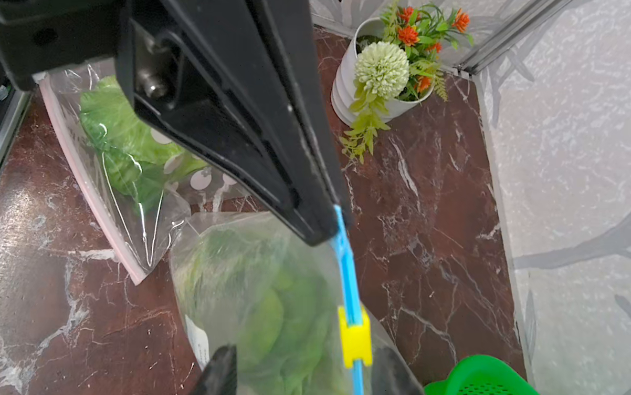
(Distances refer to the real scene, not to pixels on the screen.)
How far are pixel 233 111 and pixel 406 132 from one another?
548 mm

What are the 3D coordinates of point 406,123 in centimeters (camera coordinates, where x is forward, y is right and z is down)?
(60.9, 15.6, -12.2)

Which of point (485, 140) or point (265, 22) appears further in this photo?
point (485, 140)

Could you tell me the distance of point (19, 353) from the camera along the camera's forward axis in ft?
1.09

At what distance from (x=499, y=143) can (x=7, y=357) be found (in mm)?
762

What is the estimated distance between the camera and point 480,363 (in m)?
0.42

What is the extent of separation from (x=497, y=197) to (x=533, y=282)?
137 mm

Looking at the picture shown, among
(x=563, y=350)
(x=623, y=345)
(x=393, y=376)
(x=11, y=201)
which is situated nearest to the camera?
(x=393, y=376)

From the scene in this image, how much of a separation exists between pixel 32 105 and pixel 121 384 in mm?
302

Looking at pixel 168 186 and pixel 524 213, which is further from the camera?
pixel 524 213

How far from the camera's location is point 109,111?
34.2 centimetres

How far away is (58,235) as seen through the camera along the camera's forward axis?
0.37 meters

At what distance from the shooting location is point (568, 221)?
0.56 m

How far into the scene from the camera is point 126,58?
0.323ft

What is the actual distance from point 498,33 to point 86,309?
0.79 meters

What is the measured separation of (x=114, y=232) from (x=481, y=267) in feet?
1.71

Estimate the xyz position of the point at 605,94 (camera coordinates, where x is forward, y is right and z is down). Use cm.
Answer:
(52.8, 42.8, -14.4)

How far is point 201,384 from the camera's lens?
8.1 centimetres

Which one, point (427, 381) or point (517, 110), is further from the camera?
point (517, 110)

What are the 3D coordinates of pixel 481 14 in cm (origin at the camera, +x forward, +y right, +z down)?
(65.3, 31.4, -32.4)

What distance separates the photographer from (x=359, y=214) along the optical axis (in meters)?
0.52

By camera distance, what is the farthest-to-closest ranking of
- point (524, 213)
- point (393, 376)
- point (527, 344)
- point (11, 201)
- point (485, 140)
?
point (485, 140)
point (524, 213)
point (527, 344)
point (11, 201)
point (393, 376)

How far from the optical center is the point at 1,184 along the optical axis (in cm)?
35.8
